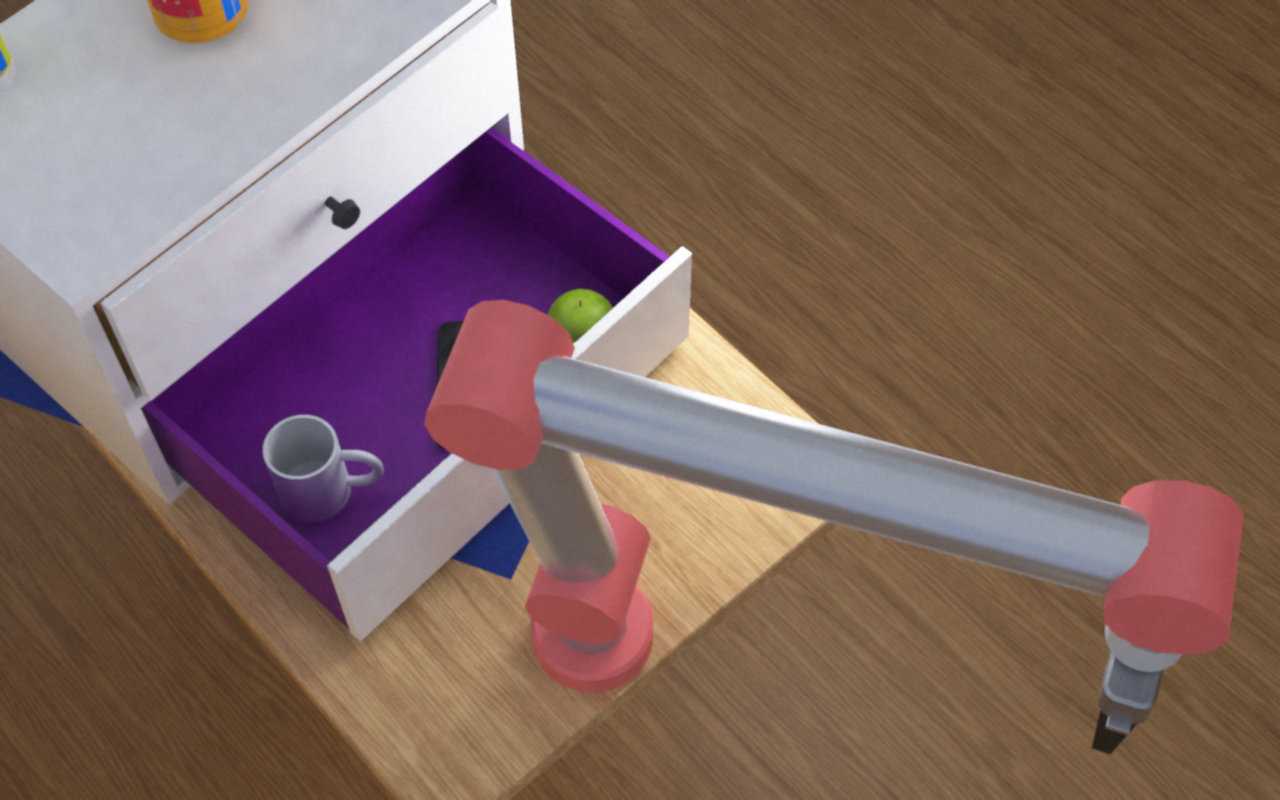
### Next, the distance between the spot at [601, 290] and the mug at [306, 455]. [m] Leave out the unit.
0.34

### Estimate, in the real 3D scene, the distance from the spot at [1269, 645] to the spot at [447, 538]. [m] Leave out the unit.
1.20

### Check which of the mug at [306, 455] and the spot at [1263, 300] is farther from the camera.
spot at [1263, 300]

